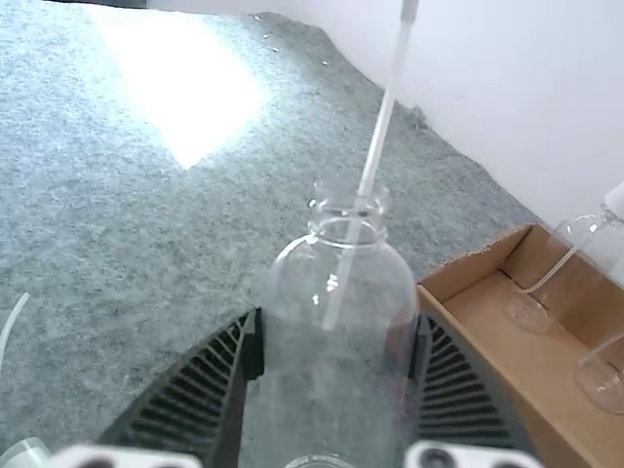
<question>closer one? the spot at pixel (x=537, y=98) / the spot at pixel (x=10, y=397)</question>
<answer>It looks like the spot at pixel (x=10, y=397) is nearer.</answer>
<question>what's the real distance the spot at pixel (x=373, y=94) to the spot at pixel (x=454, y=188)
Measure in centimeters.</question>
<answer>It's about 15.9 centimetres.</answer>
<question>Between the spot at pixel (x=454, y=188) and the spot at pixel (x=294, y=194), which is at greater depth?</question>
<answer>the spot at pixel (x=454, y=188)</answer>
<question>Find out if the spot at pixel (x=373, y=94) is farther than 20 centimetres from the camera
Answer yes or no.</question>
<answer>Yes.</answer>
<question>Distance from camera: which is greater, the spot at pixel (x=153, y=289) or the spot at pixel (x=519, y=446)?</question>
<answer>The spot at pixel (x=153, y=289) is farther.</answer>
